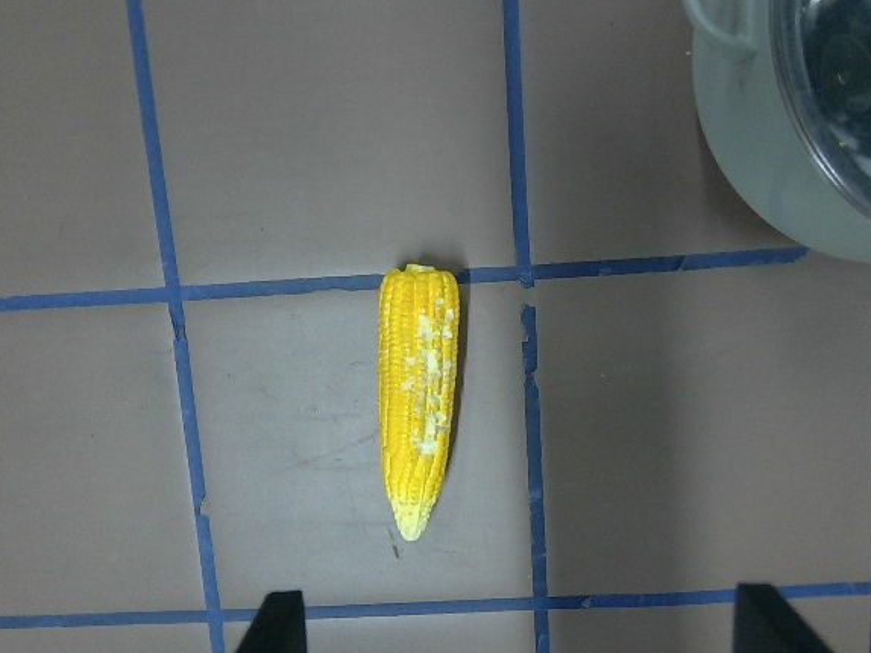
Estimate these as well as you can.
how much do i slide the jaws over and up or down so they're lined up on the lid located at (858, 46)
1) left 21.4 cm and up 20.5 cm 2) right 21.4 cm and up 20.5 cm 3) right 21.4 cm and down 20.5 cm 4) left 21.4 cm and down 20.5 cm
2
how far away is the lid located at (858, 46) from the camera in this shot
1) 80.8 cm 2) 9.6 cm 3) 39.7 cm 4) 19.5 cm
3
